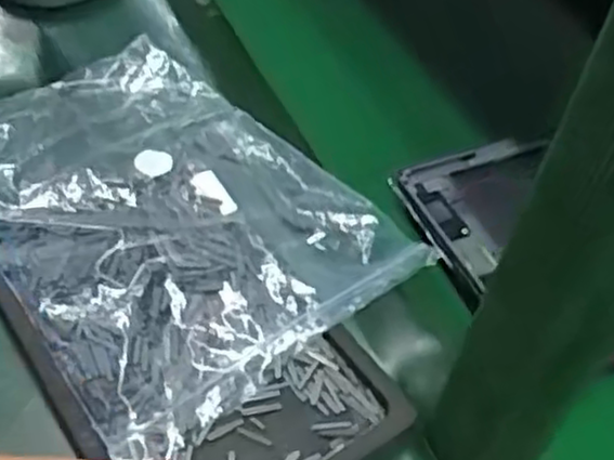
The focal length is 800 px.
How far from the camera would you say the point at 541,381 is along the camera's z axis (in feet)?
1.078

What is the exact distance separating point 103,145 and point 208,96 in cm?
10.0

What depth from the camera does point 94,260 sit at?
0.446 meters

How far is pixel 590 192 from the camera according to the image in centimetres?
27.2

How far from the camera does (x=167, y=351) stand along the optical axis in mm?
435

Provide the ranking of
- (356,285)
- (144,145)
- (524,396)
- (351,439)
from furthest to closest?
(144,145)
(356,285)
(351,439)
(524,396)

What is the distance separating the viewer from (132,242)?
1.506 feet

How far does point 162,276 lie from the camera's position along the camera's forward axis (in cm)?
45.8

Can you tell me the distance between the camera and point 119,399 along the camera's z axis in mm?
413

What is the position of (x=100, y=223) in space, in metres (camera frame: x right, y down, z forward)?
(-0.123, -0.004, 0.471)

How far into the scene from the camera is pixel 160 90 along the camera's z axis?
1.939ft

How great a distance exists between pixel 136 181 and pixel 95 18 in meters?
0.229

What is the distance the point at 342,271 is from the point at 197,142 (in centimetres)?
14.1

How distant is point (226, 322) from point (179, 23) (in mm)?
318

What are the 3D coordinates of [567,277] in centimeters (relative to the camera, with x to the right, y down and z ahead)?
(9.3, 1.7, 29.3)

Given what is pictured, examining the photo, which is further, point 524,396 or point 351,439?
point 351,439

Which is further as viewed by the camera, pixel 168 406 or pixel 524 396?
pixel 168 406

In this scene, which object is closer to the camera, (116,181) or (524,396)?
(524,396)

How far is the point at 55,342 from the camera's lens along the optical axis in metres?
0.434

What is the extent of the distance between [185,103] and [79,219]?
0.504ft

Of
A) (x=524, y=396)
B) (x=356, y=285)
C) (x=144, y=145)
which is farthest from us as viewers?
(x=144, y=145)

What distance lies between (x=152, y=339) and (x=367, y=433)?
0.126 meters

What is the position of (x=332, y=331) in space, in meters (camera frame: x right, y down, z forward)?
(0.014, 0.057, 0.452)
